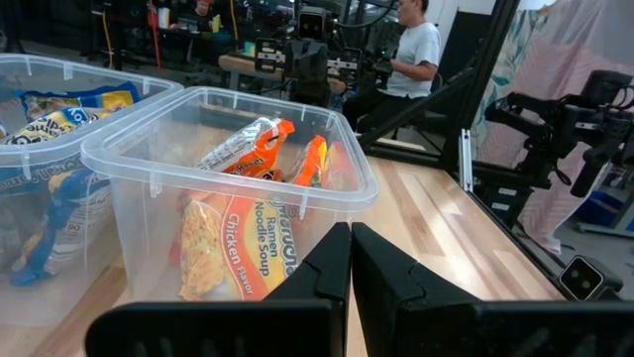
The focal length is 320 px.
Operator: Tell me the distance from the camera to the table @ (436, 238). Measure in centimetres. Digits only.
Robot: 48.2
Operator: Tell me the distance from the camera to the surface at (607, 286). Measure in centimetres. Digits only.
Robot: 37.2
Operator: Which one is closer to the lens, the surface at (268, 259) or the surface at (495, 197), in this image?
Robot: surface at (268, 259)
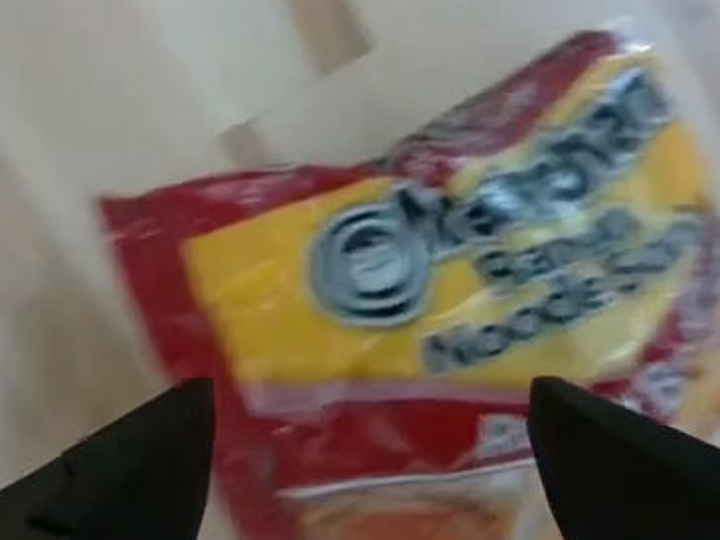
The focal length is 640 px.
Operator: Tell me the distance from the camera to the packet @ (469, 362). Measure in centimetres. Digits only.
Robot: 11.1
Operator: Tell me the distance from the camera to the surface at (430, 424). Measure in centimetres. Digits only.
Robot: 11.1
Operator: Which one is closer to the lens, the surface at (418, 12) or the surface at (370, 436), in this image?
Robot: surface at (370, 436)
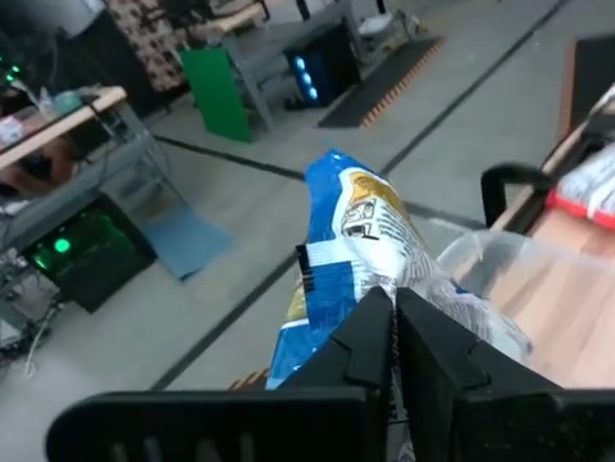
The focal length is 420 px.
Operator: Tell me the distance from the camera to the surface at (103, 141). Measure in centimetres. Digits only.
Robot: 233.5
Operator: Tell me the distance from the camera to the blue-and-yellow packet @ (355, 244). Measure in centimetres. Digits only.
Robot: 11.1
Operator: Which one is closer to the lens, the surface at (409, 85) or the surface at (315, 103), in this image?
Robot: surface at (409, 85)
